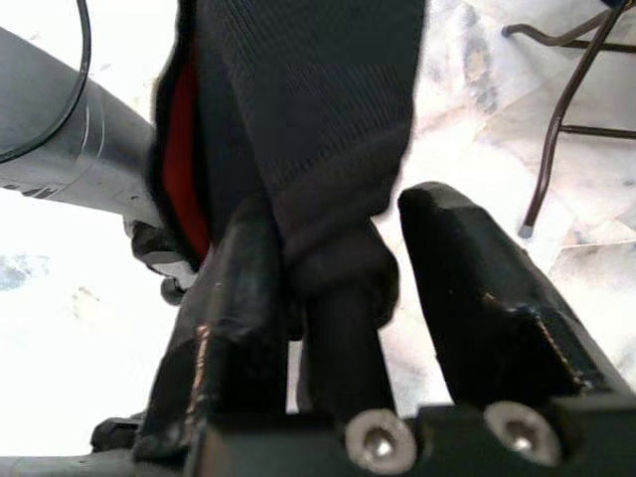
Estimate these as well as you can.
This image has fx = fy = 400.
I need to know: is the surface at (465, 86) nearer the camera than the surface at (91, 356) is? Yes or no?
No.
I need to know: is the surface at (529, 102) nearer the camera than the surface at (91, 397) is? Yes or no?
No.
I need to know: is the surface at (399, 72) nearer the camera than the surface at (50, 63) is? Yes or no?
Yes.
What's the z-distance of the surface at (89, 170) from the camera? A rough figure will do. Say it as you would aloud.
Twenty-six centimetres.
Estimate the true distance between the surface at (529, 102) and the surface at (91, 397). A rough figure will do. Say it as you would aloud.
One hundred fourteen centimetres.
Distance between the surface at (50, 63) and the surface at (465, 86) please
A rough figure will do. Say it as you would aloud.
Ninety-three centimetres.
